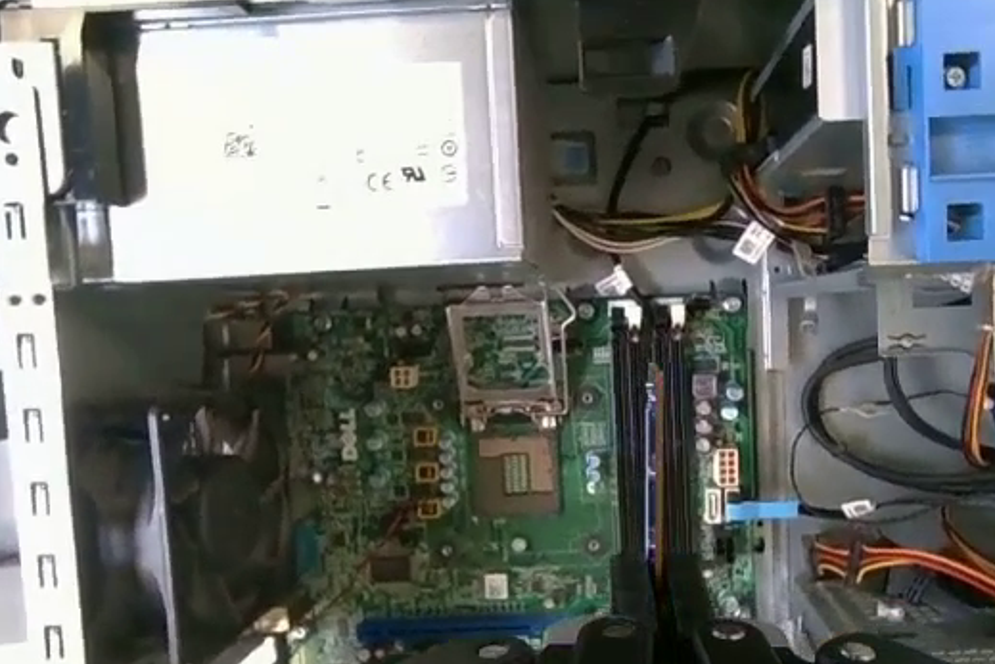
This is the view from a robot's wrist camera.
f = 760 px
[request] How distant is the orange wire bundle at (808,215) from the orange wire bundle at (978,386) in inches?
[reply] 4.2
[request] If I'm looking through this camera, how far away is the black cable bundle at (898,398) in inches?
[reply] 14.3
